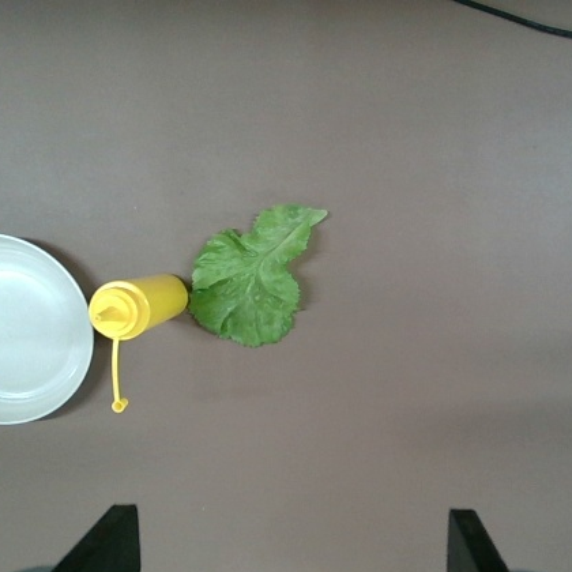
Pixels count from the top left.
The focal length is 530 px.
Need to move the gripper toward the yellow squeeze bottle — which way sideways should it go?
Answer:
Left
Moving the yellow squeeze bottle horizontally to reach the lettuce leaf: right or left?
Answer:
Right
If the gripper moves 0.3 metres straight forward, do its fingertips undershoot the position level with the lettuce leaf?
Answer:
Yes
